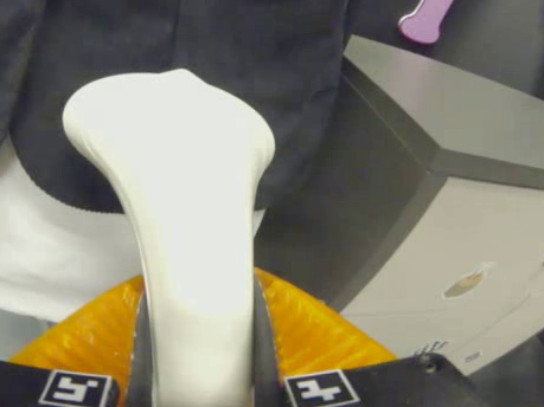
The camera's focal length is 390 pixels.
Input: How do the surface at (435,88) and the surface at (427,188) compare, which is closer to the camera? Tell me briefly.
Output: The surface at (427,188).
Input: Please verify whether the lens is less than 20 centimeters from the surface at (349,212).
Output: No
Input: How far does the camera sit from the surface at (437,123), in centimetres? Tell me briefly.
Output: That's 22.7 centimeters.
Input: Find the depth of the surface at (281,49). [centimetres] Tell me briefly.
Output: It's 21.0 centimeters away.
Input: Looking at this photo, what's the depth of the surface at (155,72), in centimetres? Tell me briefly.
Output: Somewhere near 20.1 centimeters.
